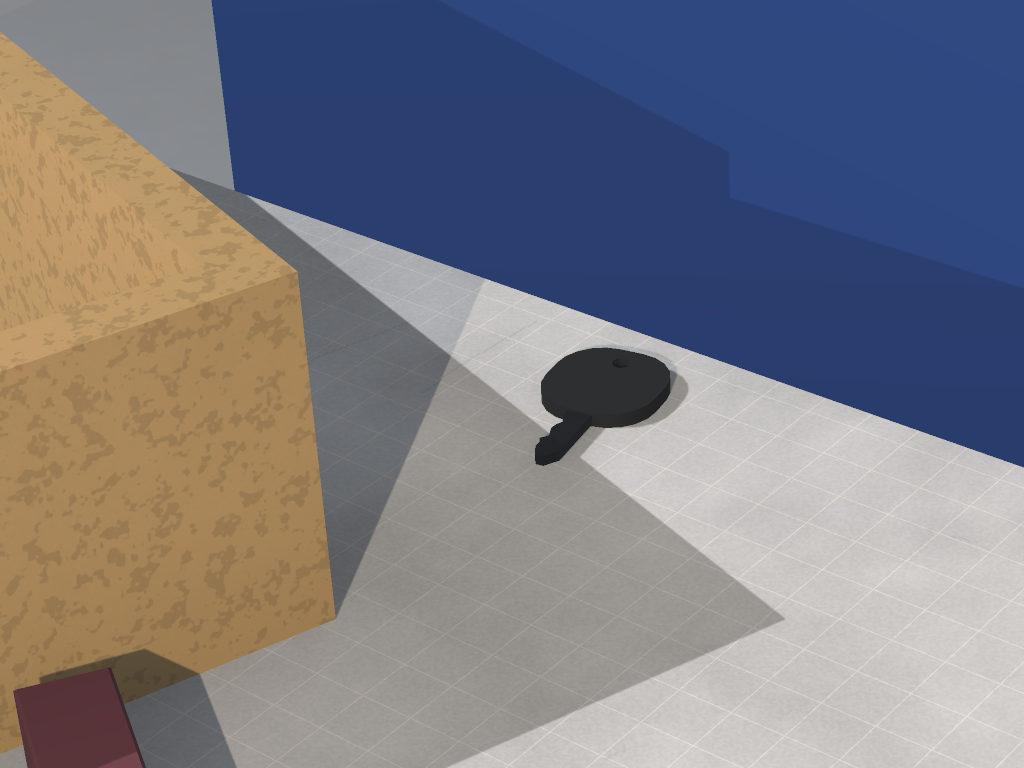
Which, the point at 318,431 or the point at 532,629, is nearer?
the point at 532,629

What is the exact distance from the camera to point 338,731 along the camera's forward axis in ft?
1.620

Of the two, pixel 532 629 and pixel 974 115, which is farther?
pixel 974 115

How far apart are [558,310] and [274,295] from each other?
0.145 m

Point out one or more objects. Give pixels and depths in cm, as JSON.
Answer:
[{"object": "key", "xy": [599, 395], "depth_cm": 58.1}]

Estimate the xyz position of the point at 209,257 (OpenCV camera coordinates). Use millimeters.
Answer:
(-54, -22, 491)

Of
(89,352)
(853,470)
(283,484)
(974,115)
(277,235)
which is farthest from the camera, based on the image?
(974,115)

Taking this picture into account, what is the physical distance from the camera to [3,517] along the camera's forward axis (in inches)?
18.62

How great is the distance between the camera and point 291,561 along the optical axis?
1.678ft

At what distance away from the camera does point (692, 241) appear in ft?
3.498

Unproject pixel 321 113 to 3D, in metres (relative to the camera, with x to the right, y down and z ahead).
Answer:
(-0.081, -0.115, 1.175)

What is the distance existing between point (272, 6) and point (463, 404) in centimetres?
60.7

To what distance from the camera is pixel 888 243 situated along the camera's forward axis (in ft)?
3.290

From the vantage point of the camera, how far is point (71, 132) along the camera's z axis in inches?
21.20

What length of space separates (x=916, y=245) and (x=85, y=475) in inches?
22.23

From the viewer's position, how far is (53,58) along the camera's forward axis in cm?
306.1

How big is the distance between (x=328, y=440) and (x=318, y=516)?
0.069 metres

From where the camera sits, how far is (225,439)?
492 mm
